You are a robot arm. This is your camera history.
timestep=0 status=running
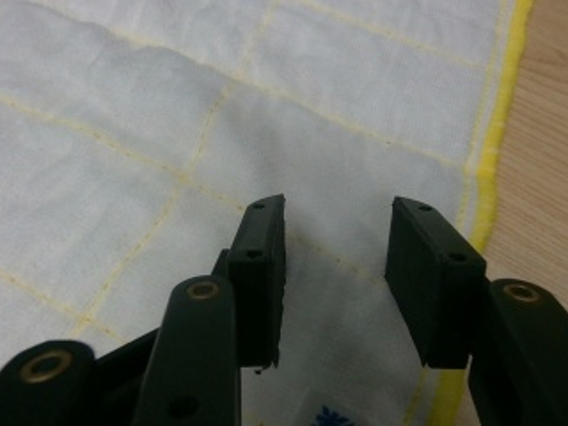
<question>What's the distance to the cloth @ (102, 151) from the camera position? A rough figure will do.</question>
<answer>Approx. 0.12 m</answer>
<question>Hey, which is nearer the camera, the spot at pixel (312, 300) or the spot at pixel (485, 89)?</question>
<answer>The spot at pixel (312, 300)</answer>
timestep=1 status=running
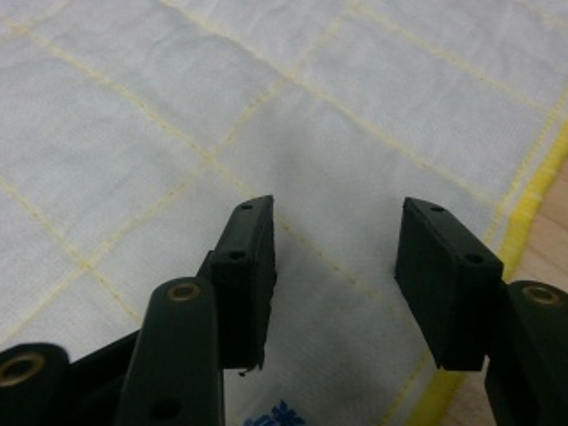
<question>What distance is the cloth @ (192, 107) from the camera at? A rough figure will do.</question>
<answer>Approx. 0.14 m</answer>
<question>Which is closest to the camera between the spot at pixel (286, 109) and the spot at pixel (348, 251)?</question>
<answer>The spot at pixel (348, 251)</answer>
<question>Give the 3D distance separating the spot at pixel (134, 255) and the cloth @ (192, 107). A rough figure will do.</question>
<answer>Approx. 0.05 m</answer>
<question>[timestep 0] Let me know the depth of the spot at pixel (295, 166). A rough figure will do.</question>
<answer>Approx. 0.12 m</answer>
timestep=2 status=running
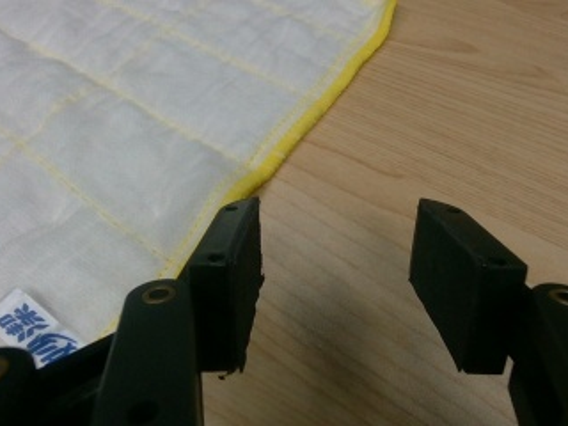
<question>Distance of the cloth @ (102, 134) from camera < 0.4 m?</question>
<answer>Yes</answer>
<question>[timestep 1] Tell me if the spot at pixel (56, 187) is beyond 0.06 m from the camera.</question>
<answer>Yes</answer>
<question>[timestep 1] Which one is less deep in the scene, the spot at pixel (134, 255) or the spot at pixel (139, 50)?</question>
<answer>The spot at pixel (134, 255)</answer>
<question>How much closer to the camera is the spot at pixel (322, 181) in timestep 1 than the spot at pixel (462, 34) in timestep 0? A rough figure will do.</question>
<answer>0.03 m</answer>
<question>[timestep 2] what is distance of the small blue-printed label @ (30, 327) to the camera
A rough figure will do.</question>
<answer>Approx. 0.12 m</answer>
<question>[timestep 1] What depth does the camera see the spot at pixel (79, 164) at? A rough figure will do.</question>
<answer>Approx. 0.13 m</answer>
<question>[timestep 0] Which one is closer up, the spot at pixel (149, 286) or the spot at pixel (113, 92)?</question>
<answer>The spot at pixel (149, 286)</answer>
